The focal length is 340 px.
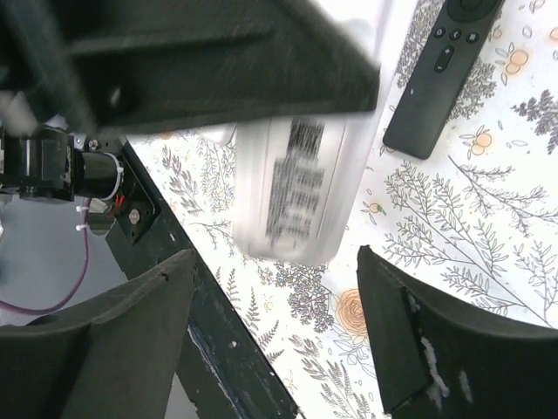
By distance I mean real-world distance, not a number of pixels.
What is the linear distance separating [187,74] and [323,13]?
1.52 inches

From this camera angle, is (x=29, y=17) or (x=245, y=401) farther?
(x=245, y=401)

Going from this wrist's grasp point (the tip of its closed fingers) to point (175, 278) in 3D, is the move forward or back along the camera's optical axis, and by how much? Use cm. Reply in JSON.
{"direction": "back", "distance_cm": 2.8}

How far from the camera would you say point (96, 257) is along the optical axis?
1.655 ft

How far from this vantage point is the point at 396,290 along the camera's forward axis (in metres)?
0.100

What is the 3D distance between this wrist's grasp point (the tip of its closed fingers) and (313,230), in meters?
0.023

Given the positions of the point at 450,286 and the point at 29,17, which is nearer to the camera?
the point at 29,17

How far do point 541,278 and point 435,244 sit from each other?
0.068 meters

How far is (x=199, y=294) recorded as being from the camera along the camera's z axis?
1.285ft

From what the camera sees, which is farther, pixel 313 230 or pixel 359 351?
pixel 359 351

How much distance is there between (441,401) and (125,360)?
0.074 meters

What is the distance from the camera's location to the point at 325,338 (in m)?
0.305

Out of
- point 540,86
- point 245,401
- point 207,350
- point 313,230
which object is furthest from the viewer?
point 207,350

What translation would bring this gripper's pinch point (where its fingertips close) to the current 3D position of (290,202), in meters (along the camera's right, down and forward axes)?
(0.006, -0.023, -0.021)

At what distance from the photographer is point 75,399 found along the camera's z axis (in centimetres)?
6.6

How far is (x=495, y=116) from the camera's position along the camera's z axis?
244 mm

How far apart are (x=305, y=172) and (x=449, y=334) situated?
0.069 m

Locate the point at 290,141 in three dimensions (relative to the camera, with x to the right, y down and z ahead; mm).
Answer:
(4, -24, 114)

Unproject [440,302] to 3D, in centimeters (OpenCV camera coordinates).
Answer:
(4.2, 2.3, 8.9)

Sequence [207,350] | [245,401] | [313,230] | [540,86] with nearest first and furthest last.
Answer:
[313,230]
[540,86]
[245,401]
[207,350]

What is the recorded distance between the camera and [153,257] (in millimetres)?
437

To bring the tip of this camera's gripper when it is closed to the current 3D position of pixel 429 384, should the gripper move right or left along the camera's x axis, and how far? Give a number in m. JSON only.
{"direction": "right", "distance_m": 0.036}

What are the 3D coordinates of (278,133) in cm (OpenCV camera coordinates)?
(0.0, -2.6, 11.2)

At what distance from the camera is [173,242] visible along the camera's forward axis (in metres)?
0.420

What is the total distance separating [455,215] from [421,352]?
200 mm

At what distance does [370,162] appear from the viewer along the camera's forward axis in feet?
0.955
